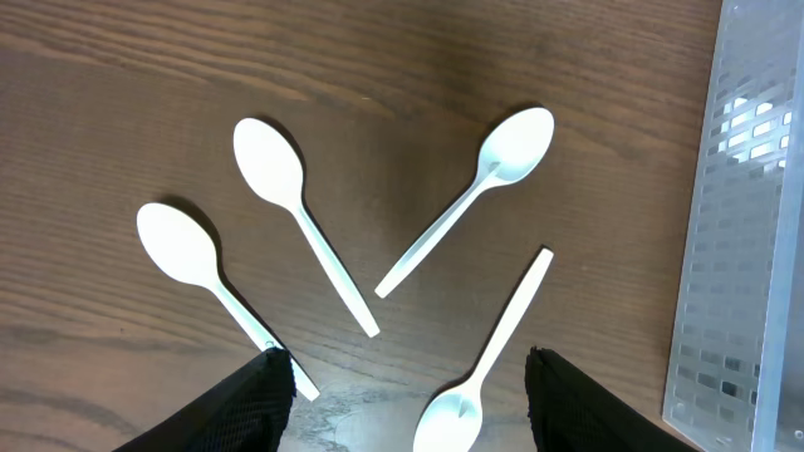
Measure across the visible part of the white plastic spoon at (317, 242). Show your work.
Real span ≈ 16.9 cm
Endpoints: (241, 120), (375, 334)
Span in the image = √((375 - 241)² + (334 - 120)²) = 252 px
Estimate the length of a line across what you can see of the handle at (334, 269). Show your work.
Real span ≈ 10.0 cm
Endpoints: (297, 210), (375, 334)
Span in the image = √((375 - 297)² + (334 - 210)²) = 146 px
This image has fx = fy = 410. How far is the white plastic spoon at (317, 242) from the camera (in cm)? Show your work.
Distance from the camera = focal length · real span / span in the image = 410 · 16.9 / 252 = 27.5 cm
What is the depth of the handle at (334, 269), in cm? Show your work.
Distance from the camera = focal length · real span / span in the image = 410 · 10.0 / 146 = 28.1 cm
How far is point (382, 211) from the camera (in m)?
0.283
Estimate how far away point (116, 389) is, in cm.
26.8
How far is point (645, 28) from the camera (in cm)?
30.0
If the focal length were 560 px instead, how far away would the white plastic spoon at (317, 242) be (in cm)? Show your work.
Distance from the camera = focal length · real span / span in the image = 560 · 16.9 / 252 = 37.6 cm
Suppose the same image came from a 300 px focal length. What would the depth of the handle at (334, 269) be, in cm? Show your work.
Distance from the camera = focal length · real span / span in the image = 300 · 10.0 / 146 = 20.5 cm
